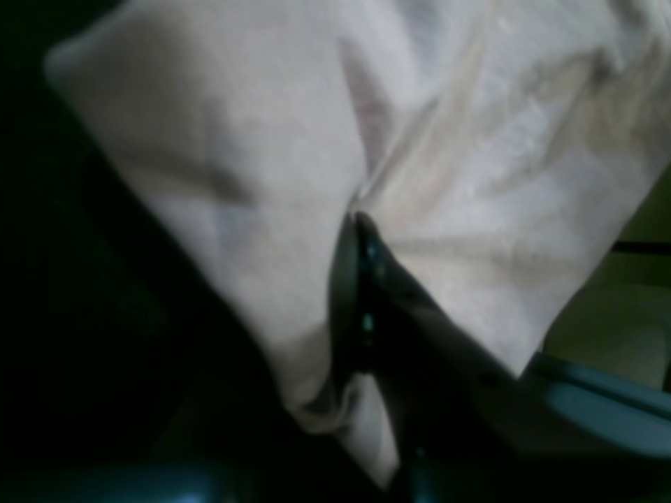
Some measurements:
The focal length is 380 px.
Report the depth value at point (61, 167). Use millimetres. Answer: 83 mm
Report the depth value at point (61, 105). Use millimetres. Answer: 82 mm
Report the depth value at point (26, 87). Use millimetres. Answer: 81 mm
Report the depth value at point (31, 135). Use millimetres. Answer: 80 mm
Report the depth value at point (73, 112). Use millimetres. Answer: 82 mm
